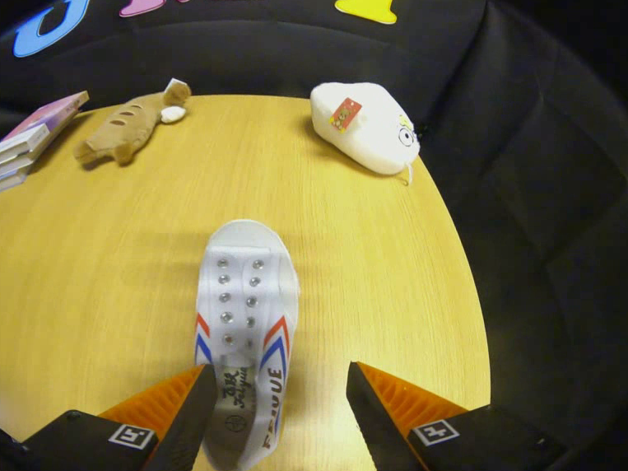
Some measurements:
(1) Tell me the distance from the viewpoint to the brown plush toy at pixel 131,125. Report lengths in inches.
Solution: 13.0 in
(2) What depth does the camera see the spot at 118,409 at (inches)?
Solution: 2.6 in
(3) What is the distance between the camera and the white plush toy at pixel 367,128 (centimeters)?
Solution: 31.8 cm
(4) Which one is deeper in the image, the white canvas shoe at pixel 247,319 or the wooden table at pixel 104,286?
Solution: The wooden table
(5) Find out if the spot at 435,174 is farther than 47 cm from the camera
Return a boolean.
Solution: True
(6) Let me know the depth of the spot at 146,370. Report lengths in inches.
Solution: 6.9 in
